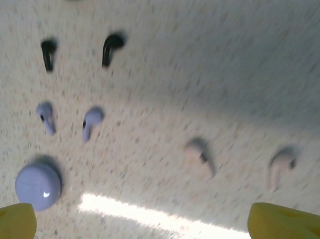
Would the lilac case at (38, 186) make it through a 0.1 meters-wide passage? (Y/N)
Y
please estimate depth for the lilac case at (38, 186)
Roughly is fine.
~0.23 meters
